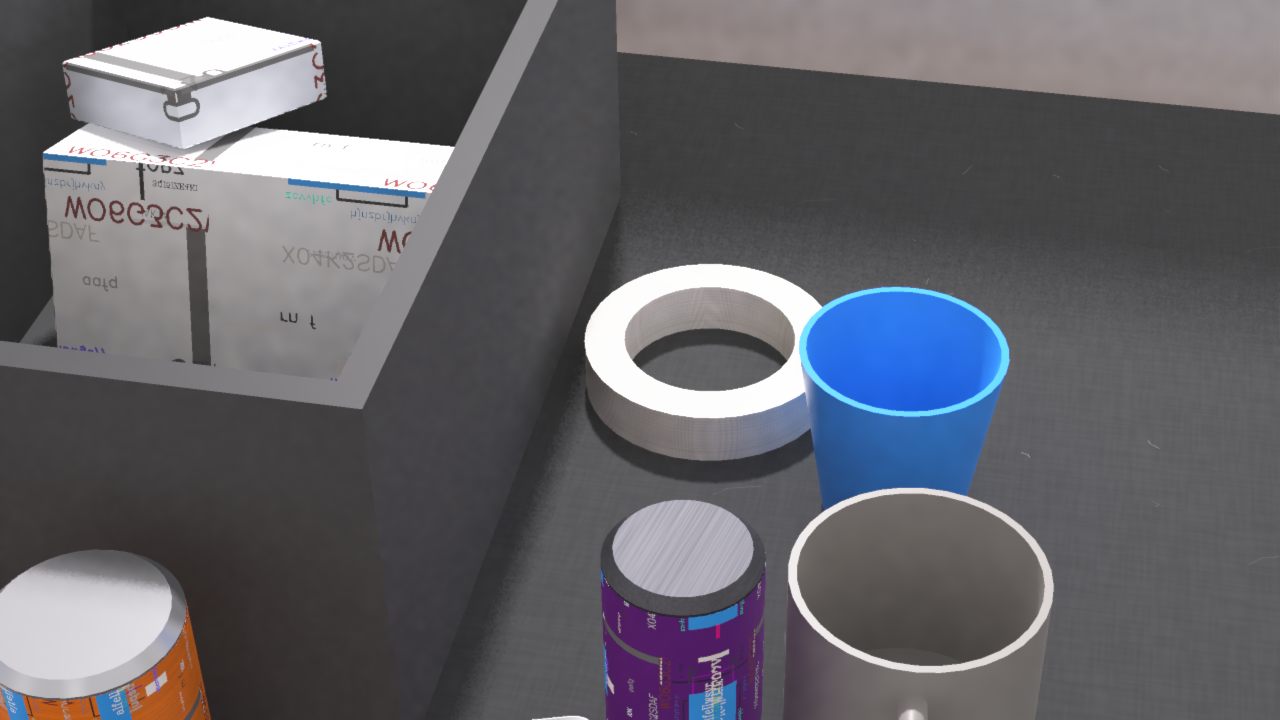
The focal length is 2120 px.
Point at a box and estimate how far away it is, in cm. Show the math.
Pixel: (195, 81)
Edge pixels: (76, 119), (320, 44)
Apparent size = √((320 - 76)² + (119 - 44)²) = 255 px
Physical size ≈ 11.4 cm
Distance from the camera = focal length × physical size / apparent size = 2120 × 11.4 / 255 = 94.8 cm
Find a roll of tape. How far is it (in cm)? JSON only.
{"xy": [692, 412], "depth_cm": 90.0}
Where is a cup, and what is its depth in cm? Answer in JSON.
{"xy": [899, 373], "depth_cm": 88.7}
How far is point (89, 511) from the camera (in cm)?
73.2
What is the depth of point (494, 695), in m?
0.81
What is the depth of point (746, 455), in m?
0.91
